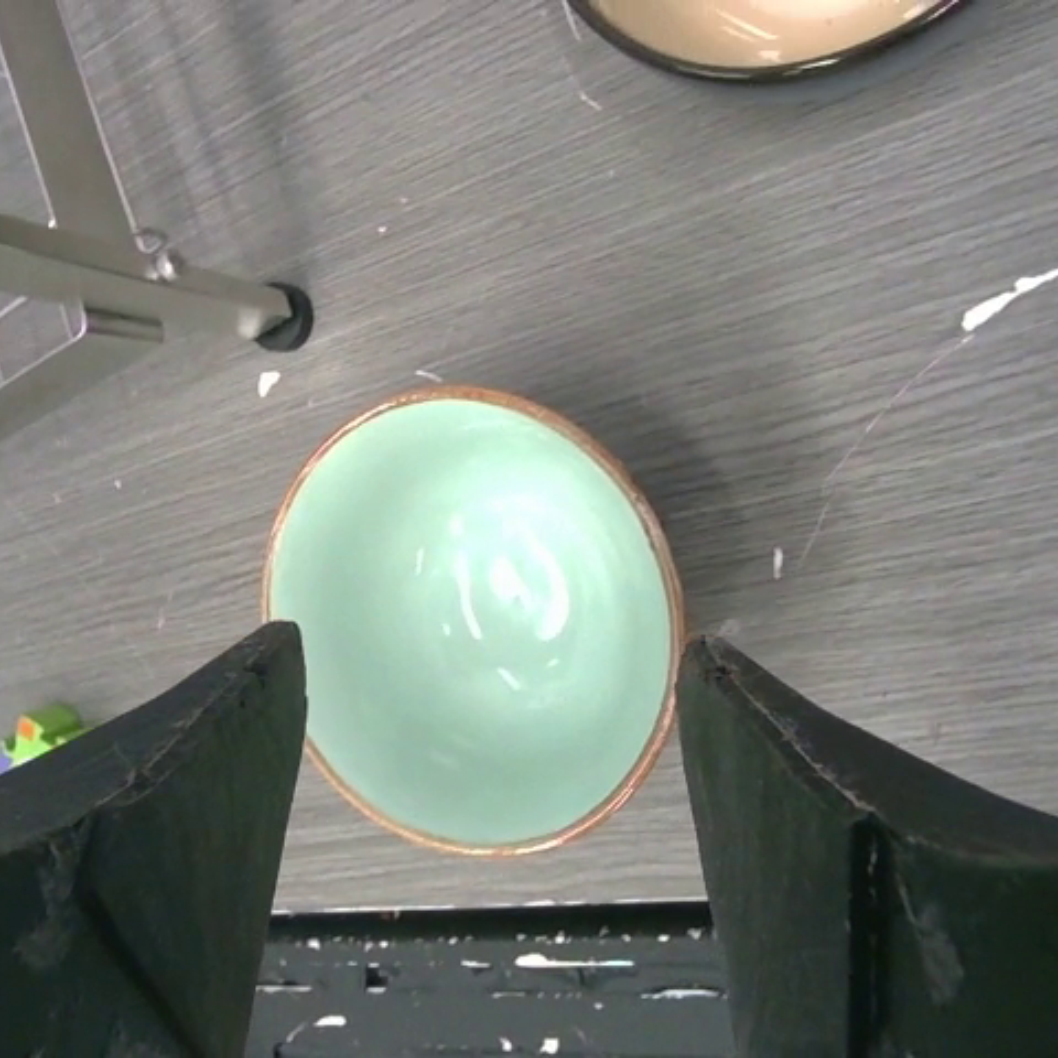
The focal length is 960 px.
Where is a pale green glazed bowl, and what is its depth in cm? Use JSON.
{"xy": [470, 571], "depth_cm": 28.4}
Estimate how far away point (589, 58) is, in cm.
27.6
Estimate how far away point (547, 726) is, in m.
0.267
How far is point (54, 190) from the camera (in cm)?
25.1
